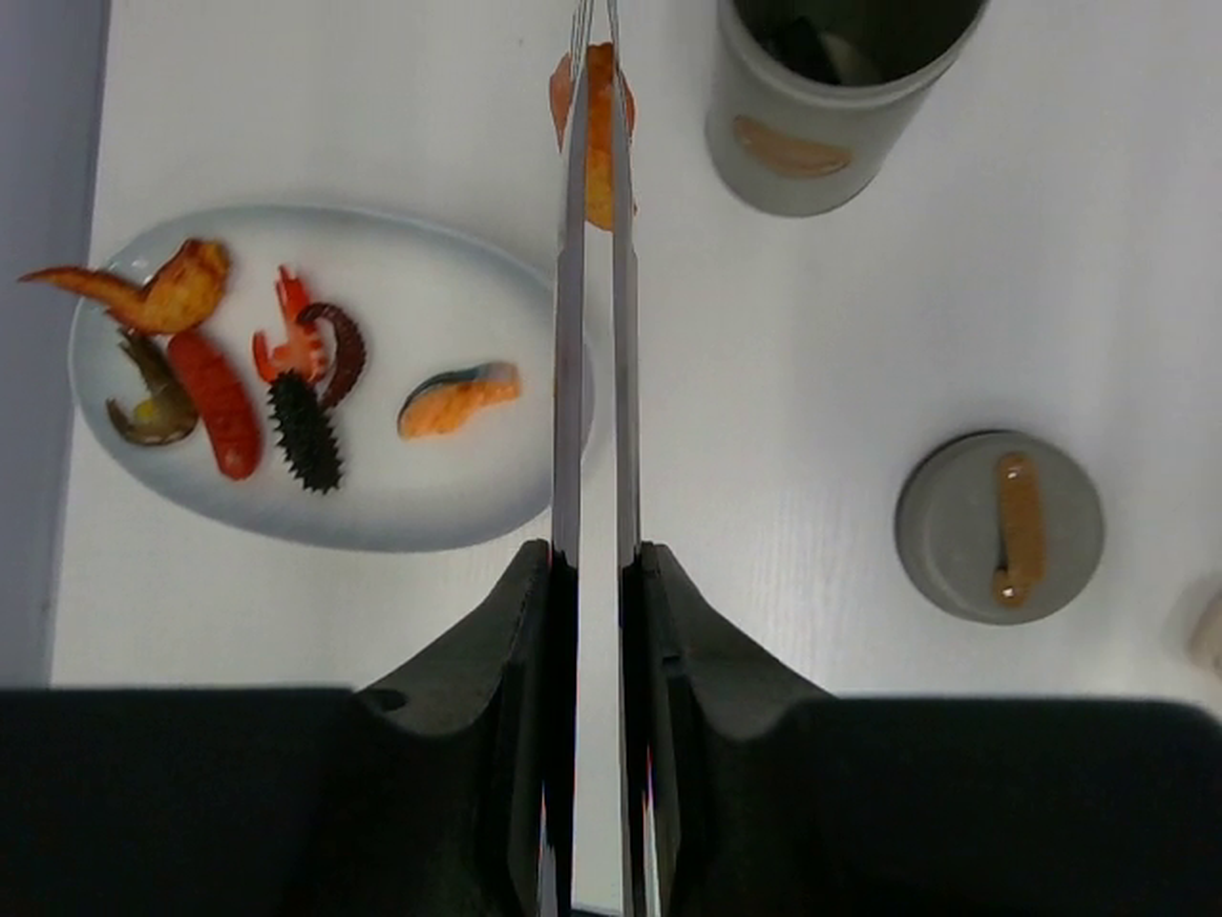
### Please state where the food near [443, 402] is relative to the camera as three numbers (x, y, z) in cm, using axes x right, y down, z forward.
(-9.9, -3.7, 43.4)

